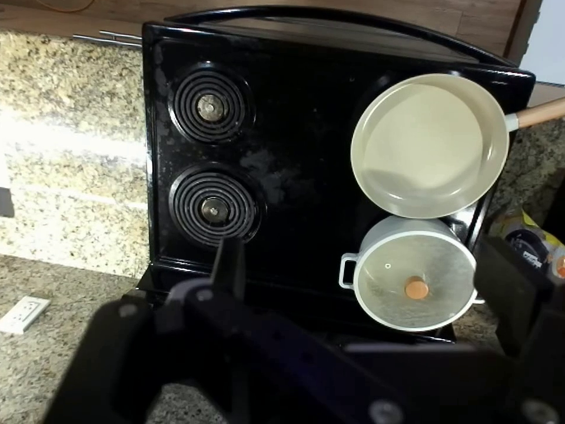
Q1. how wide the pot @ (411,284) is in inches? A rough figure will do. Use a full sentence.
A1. The real width of the pot @ (411,284) is roughly 9 inches.

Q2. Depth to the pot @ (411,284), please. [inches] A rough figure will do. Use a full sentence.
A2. From the lens, the pot @ (411,284) is about 34 inches away.

